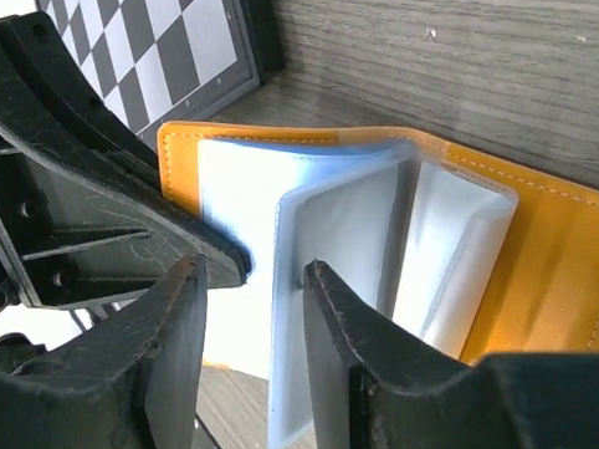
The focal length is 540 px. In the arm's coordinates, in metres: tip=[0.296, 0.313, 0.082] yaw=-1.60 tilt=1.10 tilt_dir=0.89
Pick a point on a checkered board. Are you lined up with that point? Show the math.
Checkered board: pixel (139, 3)
Where the gripper would land, going straight down: (355, 239)
Offset right in the picture ≈ -0.178 m
Offset up in the picture ≈ 0.077 m
Picture right, in the arm's axes = (cos(yaw), sin(yaw)) = (cos(-1.60), sin(-1.60)) = (-0.029, -1.000)
Picture up, in the arm's axes = (-sin(yaw), cos(yaw)) = (1.000, -0.029)
Move = offset right * picture right + offset up * picture up = -0.178 * (-0.029, -1.000) + 0.077 * (1.000, -0.029) = (0.082, 0.176) m
Goal = tip + move = (0.296, 0.313) + (0.082, 0.176) = (0.378, 0.489) m
Length of the move = sqrt(0.082^2 + 0.176^2) = 0.194 m
Lined up (within 0.02 m)? 0.194 >= 0.02, so no
